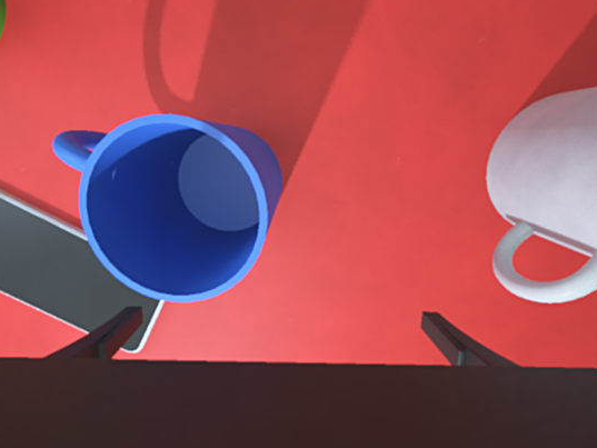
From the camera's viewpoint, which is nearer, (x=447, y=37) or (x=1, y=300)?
(x=447, y=37)

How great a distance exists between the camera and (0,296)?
259 mm

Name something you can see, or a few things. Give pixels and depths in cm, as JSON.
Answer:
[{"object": "phone", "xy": [43, 264], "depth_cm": 24.4}, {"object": "mug", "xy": [175, 201], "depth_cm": 22.2}]

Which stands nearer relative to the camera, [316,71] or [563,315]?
[316,71]

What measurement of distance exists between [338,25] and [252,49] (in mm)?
54

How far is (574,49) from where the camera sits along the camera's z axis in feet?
0.71

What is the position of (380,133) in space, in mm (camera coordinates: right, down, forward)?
(53, -58, 229)

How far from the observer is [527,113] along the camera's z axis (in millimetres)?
216

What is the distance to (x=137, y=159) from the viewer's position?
16.1cm

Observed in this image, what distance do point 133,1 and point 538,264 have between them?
319mm

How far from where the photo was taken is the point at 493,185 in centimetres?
23.0

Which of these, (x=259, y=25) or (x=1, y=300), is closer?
(x=259, y=25)

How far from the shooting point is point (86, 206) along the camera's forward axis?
13.1cm

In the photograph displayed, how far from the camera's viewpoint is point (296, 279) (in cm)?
25.4

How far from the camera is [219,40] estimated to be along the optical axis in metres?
0.22

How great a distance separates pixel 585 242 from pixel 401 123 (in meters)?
0.12

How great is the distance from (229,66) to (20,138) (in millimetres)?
155

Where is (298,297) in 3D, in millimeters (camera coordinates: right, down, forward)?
(-1, 56, 257)
